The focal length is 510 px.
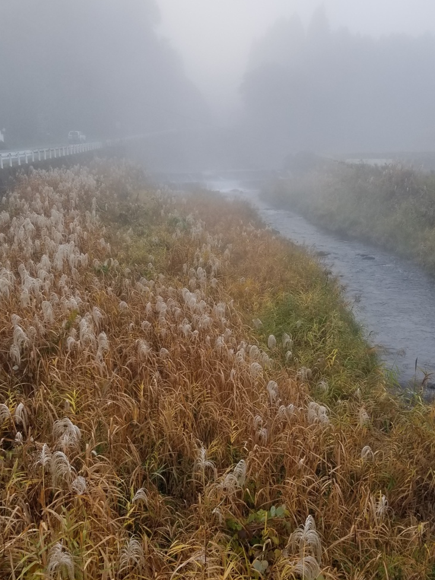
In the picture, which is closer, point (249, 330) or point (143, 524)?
point (143, 524)

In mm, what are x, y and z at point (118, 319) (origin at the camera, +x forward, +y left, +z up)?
(7320, 1398, -416)

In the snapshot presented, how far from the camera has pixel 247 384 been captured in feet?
19.6

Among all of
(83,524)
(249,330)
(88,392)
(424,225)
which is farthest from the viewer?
(424,225)

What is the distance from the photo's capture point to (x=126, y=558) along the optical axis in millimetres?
3201

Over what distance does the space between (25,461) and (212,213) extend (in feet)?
60.8

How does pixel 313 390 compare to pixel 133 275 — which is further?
pixel 133 275

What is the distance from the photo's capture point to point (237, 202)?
3032 cm

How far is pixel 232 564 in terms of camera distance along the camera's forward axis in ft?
11.0

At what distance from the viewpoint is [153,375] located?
592cm

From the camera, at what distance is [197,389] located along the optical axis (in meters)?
5.80

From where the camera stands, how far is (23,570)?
288 cm

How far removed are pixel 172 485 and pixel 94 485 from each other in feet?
3.03

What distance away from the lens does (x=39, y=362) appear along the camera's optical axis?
230 inches

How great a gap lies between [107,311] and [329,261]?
12098 millimetres

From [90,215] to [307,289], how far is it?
606 centimetres

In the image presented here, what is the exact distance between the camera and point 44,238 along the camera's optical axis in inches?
391

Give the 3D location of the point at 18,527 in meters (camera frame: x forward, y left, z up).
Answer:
(3.55, 1.39, -1.66)

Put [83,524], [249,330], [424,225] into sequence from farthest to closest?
[424,225]
[249,330]
[83,524]

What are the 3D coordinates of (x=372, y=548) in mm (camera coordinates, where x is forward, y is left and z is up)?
(3866, -1219, -2028)

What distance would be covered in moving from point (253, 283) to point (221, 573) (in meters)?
8.07

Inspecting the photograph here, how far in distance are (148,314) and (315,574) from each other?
465 centimetres

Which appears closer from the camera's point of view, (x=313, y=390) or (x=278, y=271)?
(x=313, y=390)
